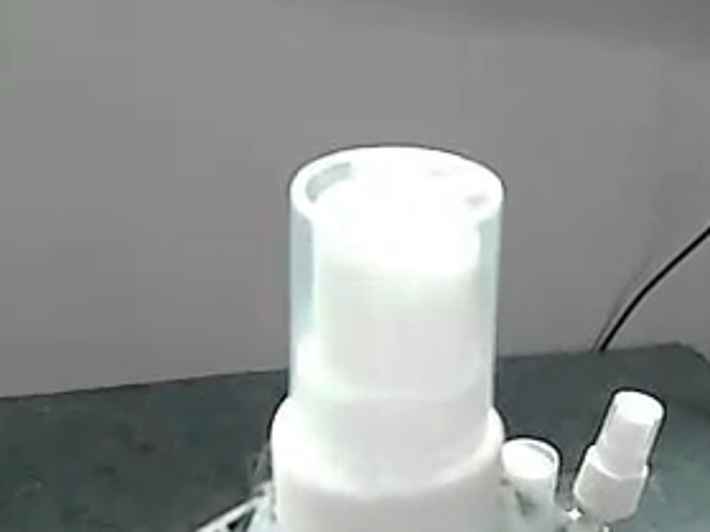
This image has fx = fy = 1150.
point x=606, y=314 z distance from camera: 0.754 m
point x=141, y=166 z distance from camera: 0.500 m
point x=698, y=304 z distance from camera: 0.808 m
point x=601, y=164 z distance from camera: 0.671 m
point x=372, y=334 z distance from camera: 0.103 m
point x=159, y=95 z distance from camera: 0.487 m
